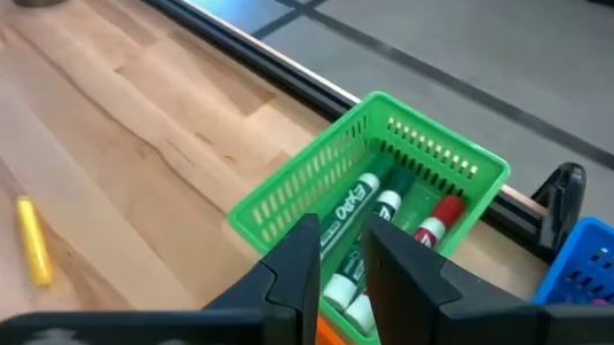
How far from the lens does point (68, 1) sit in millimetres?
489

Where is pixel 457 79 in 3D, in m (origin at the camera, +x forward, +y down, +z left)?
(1.659, -0.418, -0.678)

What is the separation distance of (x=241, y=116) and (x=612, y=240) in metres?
0.292

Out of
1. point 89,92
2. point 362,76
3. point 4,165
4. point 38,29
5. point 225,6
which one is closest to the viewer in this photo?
point 4,165

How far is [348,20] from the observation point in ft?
6.468

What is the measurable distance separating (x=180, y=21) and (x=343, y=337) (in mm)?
392

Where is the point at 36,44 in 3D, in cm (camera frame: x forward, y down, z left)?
(43.5, -15.0, 31.7)

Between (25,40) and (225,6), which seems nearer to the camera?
(25,40)

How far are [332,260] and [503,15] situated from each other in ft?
7.103

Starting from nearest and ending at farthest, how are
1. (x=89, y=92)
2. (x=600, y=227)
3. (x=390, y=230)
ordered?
1. (x=390, y=230)
2. (x=600, y=227)
3. (x=89, y=92)

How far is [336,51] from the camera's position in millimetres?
1821

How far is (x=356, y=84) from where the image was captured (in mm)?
1671

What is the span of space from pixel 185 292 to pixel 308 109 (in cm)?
19.4

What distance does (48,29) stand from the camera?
45.2cm

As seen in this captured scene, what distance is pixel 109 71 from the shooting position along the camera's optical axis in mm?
400

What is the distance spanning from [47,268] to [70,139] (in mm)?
130

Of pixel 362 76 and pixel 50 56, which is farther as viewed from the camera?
pixel 362 76

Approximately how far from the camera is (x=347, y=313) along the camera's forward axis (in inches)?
8.87

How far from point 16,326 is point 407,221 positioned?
26.3 cm

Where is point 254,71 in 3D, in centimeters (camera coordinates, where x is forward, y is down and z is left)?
(39.1, -10.6, 5.4)

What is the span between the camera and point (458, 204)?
27.0cm

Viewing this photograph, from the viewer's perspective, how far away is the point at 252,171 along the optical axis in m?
0.315

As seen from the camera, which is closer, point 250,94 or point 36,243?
point 36,243
